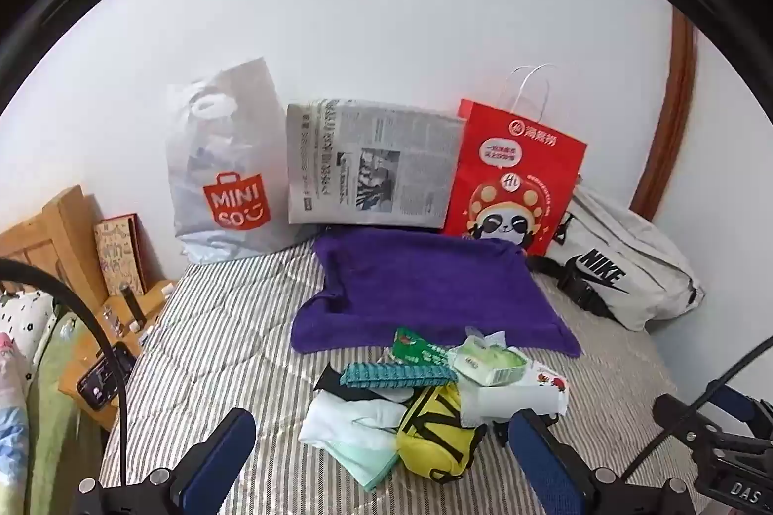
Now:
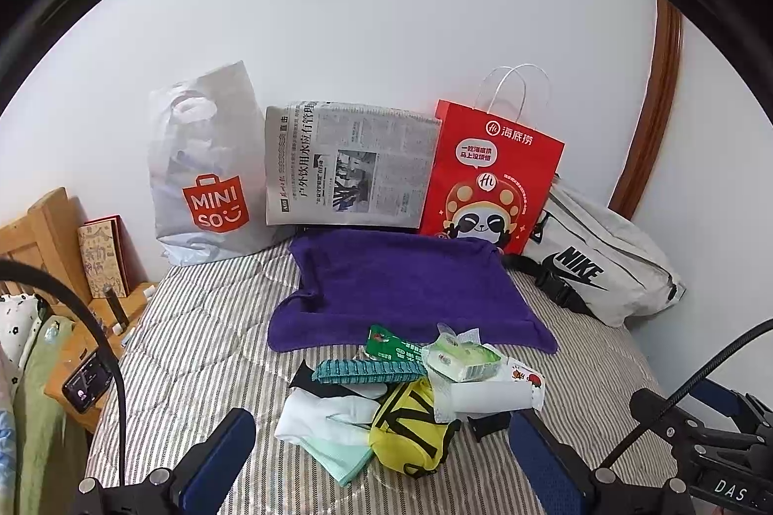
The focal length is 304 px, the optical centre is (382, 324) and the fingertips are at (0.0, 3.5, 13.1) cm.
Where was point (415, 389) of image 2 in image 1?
[442, 393]
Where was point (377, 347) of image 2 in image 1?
[403, 350]
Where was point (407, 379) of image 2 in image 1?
[433, 382]
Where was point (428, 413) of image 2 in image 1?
[454, 417]
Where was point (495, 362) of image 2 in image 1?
[521, 366]
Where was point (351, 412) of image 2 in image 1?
[377, 416]
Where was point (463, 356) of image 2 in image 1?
[490, 360]
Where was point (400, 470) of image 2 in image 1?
[425, 475]
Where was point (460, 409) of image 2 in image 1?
[486, 413]
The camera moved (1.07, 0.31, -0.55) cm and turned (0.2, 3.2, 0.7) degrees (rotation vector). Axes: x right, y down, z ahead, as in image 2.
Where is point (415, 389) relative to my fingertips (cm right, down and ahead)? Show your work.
In image 1: (442, 393)
Lens distortion: too large to triangulate
Depth by eye ≈ 31.6 cm
Right of the camera ≈ 3.5 cm
Down from the camera ≈ 6.9 cm
From the fingertips = (right, down, depth) - fingertips = (3.5, 6.9, 31.6) - (0.0, 3.5, 13.1) = (3.5, 3.4, 18.5) cm
If I closed now, would that point be between the fingertips? no
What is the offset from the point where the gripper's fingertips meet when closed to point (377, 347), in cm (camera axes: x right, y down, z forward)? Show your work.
In image 1: (403, 350)
Lens distortion: small
With the camera's turn undone = (403, 350) rotated by (-0.2, -3.2, -0.7) degrees = (386, 351)
Parallax in x = 386 - 377 = 9 px, too small to triangulate
Depth by eye ≈ 33.2 cm
Right of the camera = (x - centre x) · depth / focal length = (377 - 382) · 33.2 / 304 = -0.5 cm
Down from the camera = (y - centre y) · depth / focal length = (347 - 324) · 33.2 / 304 = 2.5 cm
From the fingertips = (right, down, depth) - fingertips = (-0.5, 2.5, 33.2) - (0.0, 3.5, 13.1) = (-0.5, -1.0, 20.1) cm
If I closed now, would that point be between the fingertips? no
